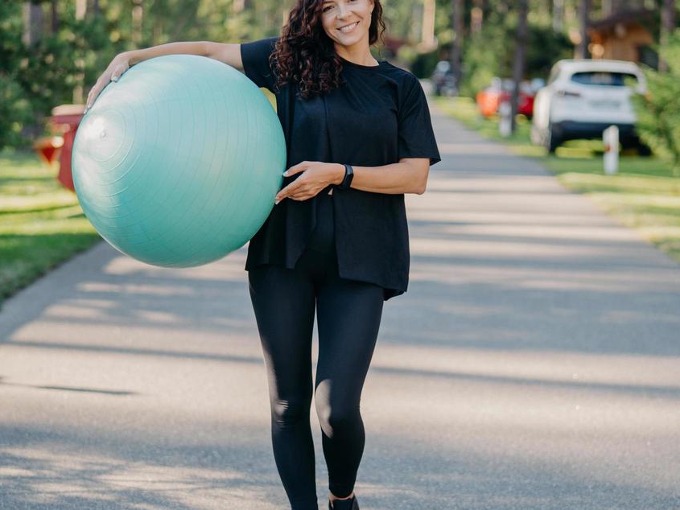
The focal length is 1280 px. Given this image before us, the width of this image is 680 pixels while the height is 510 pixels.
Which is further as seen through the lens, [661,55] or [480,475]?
[661,55]

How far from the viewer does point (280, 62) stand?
161 inches

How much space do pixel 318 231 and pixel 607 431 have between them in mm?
2743

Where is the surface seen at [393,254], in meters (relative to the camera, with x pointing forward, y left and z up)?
(4.17, -0.17, 0.00)

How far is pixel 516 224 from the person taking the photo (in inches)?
594

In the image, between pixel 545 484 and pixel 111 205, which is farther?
pixel 545 484

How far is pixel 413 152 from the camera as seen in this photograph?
13.5 ft

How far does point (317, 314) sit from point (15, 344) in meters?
4.33

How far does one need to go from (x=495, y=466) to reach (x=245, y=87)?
239 centimetres

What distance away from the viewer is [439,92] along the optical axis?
2976 inches

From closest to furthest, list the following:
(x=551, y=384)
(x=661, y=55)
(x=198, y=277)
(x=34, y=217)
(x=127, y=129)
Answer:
(x=127, y=129) → (x=551, y=384) → (x=198, y=277) → (x=34, y=217) → (x=661, y=55)

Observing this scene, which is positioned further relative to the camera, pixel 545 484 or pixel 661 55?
pixel 661 55

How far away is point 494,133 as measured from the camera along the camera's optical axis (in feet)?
119

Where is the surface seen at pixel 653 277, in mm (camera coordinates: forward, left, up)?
(11238, -2749, -194)

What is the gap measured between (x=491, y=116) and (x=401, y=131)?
40501mm

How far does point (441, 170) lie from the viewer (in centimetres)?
2275

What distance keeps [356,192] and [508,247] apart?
364 inches

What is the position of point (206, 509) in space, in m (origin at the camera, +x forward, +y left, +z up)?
(4.97, 0.52, -0.98)

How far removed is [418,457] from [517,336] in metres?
3.05

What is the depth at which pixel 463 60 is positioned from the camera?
69.6 meters

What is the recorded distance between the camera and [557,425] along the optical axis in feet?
20.9

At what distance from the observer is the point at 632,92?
22.0m

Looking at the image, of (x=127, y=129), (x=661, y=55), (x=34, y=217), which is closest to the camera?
(x=127, y=129)
